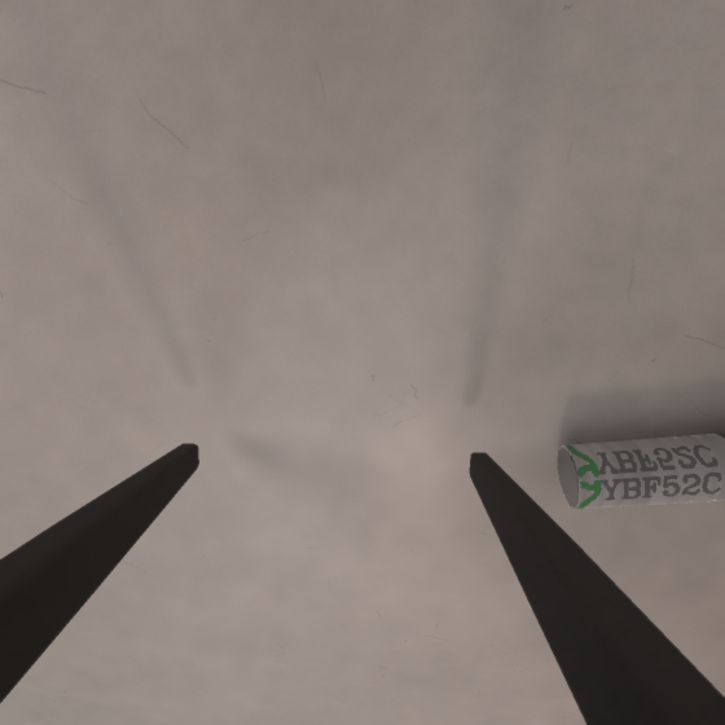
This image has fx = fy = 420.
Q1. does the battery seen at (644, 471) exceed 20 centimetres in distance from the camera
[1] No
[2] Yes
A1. [1]

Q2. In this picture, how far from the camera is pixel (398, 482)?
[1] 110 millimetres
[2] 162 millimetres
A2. [2]

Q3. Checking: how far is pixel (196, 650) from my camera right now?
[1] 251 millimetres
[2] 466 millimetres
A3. [1]

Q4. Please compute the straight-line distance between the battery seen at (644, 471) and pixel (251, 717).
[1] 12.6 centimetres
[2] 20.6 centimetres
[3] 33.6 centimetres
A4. [3]

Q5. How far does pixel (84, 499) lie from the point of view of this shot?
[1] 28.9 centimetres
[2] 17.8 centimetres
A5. [2]

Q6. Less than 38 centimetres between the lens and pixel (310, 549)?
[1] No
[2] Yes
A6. [2]

